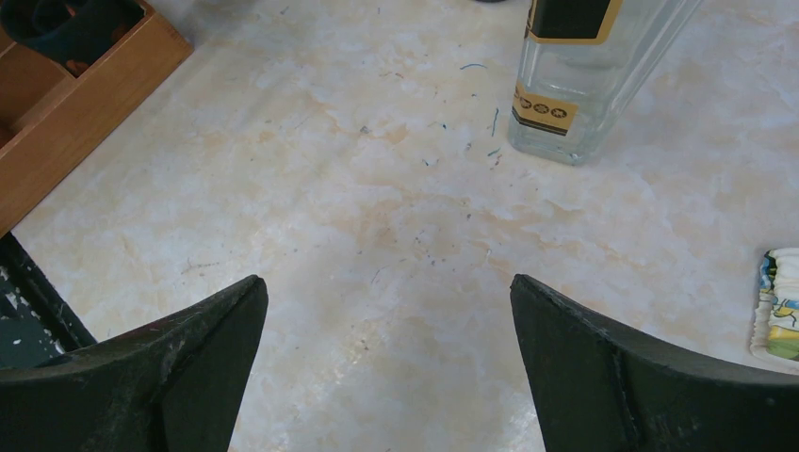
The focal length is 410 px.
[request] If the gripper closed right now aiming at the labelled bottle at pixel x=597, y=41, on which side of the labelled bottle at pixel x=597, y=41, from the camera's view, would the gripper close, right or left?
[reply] left
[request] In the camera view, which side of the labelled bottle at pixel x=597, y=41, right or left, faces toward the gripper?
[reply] left
